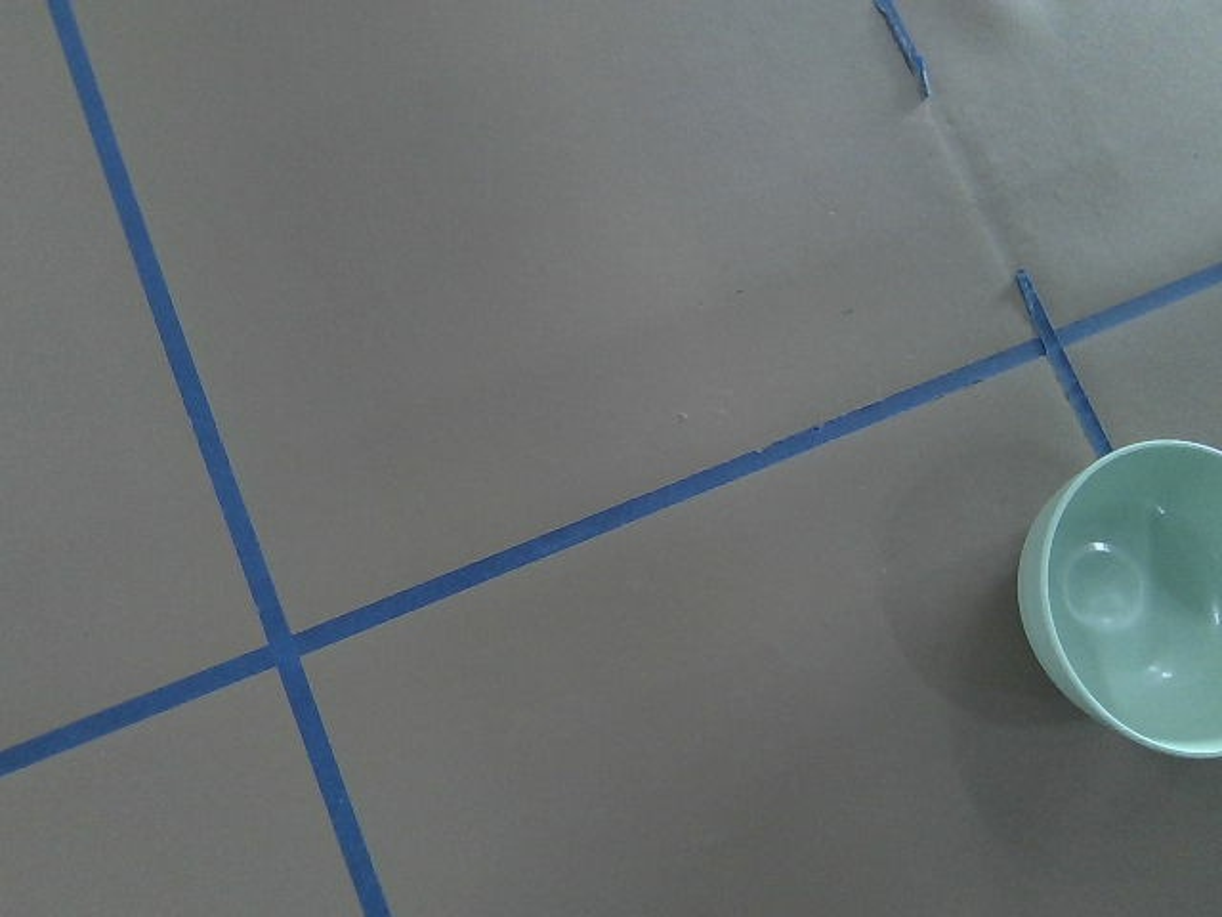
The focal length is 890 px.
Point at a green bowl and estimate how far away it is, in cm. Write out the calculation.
Location: (1121, 553)
Endpoints: (1120, 449), (1120, 730)
Size in the image = 730 - 449 = 281 px
Real size ≈ 12.7 cm
Distance = focal length × real size / size in the image = 890 × 12.7 / 281 = 40.2 cm
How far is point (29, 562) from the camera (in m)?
0.384
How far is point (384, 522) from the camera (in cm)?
40.4
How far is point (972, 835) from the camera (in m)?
0.408
